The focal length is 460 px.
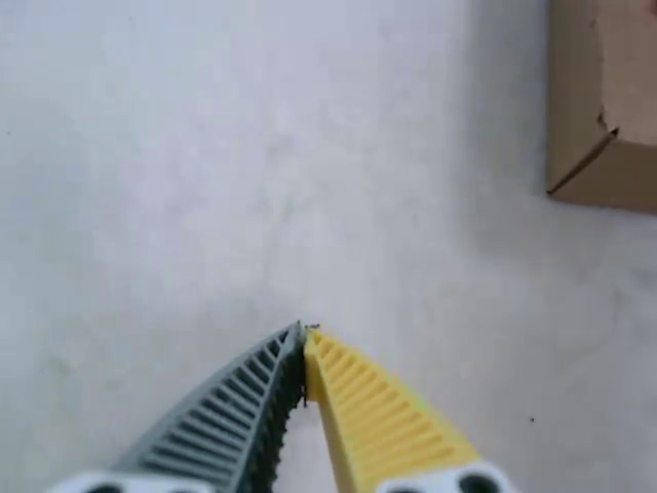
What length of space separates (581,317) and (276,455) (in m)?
0.110

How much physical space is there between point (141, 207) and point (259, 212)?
4.1 cm

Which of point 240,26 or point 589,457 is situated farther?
point 240,26

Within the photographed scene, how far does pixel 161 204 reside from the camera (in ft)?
0.533

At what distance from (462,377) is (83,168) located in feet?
0.486

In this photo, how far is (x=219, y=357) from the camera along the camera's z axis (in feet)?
0.477

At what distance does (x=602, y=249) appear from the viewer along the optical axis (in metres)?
0.158

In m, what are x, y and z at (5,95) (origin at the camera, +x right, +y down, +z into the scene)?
(-0.124, -0.058, 0.177)

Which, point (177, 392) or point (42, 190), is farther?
point (42, 190)

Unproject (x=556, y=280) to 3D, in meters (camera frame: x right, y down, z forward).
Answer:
(0.076, 0.011, 0.155)

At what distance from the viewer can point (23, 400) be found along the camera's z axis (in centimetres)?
14.1

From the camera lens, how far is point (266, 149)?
17.0 cm

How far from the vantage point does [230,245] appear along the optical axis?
158 millimetres

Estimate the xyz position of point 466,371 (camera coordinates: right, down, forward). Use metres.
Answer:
(0.043, 0.039, 0.145)

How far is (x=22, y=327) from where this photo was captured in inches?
5.84

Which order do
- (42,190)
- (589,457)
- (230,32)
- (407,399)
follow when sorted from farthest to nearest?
(230,32)
(42,190)
(589,457)
(407,399)

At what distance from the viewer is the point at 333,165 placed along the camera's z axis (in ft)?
0.552

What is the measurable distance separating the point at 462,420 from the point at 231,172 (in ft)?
0.369

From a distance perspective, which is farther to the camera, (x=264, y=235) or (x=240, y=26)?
(x=240, y=26)

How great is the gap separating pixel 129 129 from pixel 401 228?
0.349ft

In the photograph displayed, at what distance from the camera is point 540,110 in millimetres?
177

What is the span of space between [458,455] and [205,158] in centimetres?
13.0

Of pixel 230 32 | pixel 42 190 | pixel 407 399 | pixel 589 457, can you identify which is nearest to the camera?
pixel 407 399
